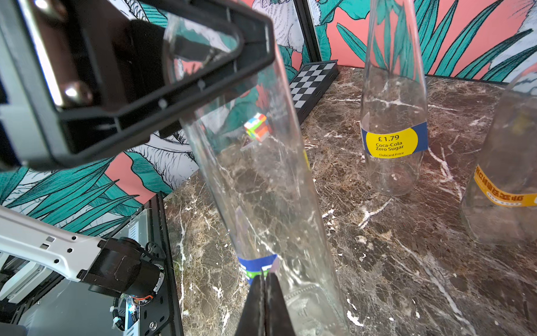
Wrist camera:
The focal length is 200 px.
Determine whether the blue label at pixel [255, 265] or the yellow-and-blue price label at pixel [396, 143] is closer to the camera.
blue label
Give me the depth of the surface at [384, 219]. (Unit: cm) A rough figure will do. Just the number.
31
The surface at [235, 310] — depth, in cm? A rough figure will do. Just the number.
32
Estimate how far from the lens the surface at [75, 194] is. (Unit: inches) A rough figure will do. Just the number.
22
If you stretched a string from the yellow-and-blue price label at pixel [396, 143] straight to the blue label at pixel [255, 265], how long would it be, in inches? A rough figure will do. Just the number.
9
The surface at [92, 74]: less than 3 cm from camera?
No
